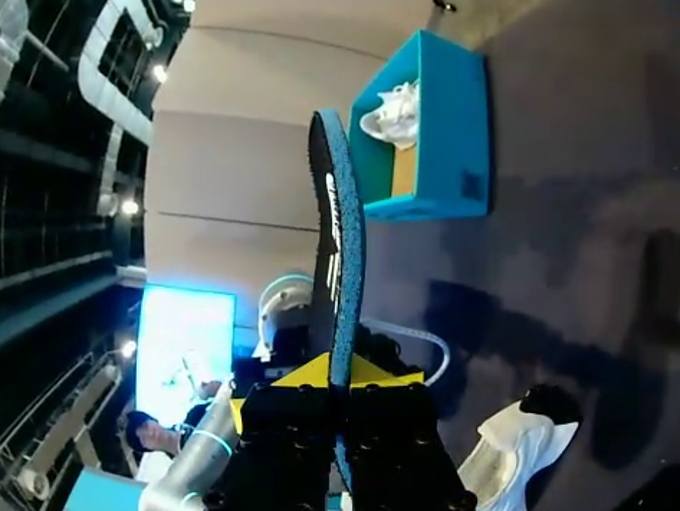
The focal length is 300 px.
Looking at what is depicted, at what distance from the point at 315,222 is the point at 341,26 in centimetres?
148.1

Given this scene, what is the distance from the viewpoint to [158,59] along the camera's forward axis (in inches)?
162.75

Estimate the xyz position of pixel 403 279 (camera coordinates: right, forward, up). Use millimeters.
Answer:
(147, 691, -57)

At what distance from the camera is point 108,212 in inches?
174.32

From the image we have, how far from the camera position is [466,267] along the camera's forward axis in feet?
1.584

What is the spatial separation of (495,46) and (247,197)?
66.50 inches

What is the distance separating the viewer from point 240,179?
5.865 feet

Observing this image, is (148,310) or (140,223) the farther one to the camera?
(140,223)

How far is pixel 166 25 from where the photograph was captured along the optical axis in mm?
3763

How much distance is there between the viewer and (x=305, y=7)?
5.302 ft

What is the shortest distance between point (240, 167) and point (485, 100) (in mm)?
1614

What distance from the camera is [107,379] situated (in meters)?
4.164

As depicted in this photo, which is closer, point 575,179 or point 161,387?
point 575,179

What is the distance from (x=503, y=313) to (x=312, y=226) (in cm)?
170.2

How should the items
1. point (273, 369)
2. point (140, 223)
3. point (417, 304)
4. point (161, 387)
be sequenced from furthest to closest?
1. point (140, 223)
2. point (161, 387)
3. point (417, 304)
4. point (273, 369)

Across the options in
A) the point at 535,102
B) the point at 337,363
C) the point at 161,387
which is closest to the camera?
the point at 337,363

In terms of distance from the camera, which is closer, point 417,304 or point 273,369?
point 273,369

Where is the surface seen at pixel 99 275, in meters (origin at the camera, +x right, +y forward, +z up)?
(-4.469, 4.334, -0.427)

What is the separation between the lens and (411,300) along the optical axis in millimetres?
647

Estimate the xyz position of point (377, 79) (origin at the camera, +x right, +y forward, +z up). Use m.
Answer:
(0.081, 0.570, 0.377)

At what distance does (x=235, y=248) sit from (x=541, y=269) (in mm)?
1870

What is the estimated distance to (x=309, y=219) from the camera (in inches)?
78.43

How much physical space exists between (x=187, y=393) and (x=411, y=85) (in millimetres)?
1961
